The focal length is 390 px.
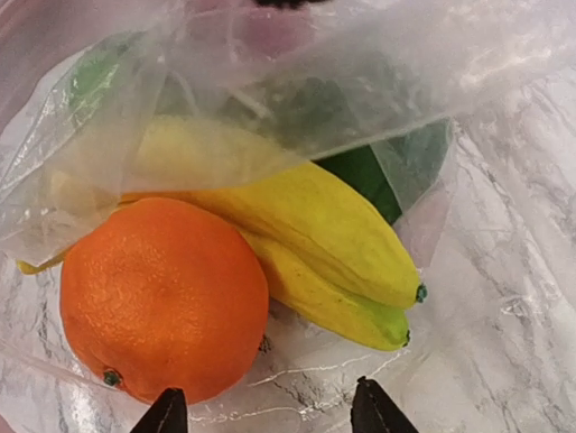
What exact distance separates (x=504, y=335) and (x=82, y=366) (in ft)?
0.666

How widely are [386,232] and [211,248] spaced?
0.055m

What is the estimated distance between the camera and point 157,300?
10.8 centimetres

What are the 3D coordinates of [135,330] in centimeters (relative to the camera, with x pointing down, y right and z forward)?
(3.4, -4.4, 10.4)

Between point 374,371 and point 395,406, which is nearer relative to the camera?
point 395,406

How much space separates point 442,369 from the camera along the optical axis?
0.159 meters

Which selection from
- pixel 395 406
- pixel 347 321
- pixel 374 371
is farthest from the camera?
pixel 374 371

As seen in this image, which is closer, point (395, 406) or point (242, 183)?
point (395, 406)

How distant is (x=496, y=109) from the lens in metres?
0.303

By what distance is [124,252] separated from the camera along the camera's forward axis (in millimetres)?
112

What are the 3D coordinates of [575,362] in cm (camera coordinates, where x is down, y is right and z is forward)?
(7.9, 15.6, 15.9)

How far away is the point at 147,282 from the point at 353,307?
0.220 feet

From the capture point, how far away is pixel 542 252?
0.205m

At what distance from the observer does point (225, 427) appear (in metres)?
0.139

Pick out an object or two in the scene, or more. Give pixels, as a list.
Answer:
- zip-top bag (362,45)
- green vegetable (384,174)

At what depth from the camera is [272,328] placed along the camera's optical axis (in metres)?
0.169

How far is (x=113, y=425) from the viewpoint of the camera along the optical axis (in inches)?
5.22

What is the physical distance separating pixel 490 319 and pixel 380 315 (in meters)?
0.091
